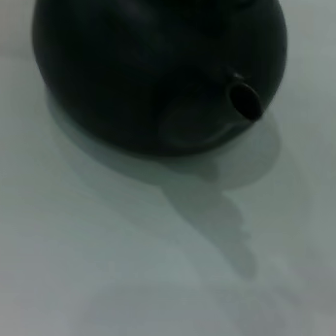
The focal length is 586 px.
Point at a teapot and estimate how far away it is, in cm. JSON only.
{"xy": [140, 53], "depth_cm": 24.4}
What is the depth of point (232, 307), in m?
0.257
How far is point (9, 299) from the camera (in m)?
0.231
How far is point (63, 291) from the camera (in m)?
0.240
